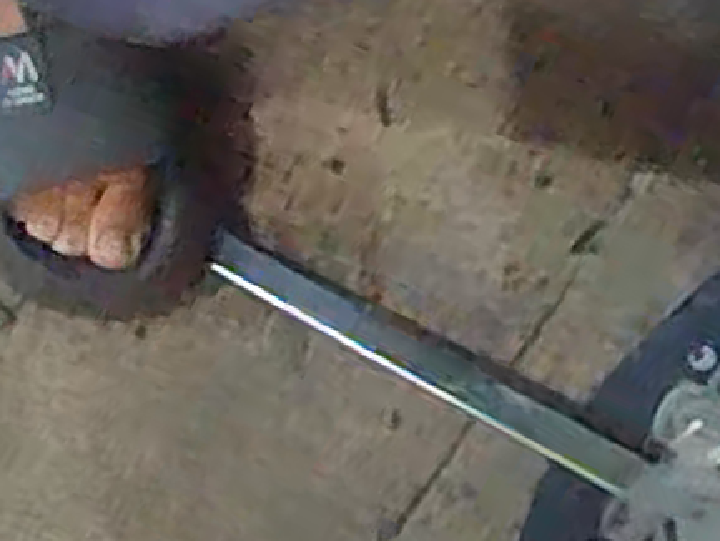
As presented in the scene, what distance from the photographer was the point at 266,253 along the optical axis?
635 millimetres

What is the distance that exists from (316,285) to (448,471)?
107 mm

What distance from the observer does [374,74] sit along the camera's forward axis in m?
0.688

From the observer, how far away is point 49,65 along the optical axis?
0.578 m

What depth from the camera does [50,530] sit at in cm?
57.0

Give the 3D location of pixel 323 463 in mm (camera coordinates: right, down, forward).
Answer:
(-19, 90, 607)

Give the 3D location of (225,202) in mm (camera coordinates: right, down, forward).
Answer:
(-67, -34, 630)

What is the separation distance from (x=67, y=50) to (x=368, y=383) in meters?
0.214

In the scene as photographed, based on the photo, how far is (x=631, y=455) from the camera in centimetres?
55.8

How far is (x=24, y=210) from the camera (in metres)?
0.588

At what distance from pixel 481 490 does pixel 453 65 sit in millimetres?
228

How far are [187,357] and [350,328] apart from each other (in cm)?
8.1

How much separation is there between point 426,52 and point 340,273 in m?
0.138

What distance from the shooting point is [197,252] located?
2.018 ft

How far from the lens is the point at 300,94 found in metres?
0.672

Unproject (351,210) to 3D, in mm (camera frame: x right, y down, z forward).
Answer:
(-5, -31, 661)

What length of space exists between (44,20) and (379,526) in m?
0.281

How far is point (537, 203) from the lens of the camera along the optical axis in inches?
26.93
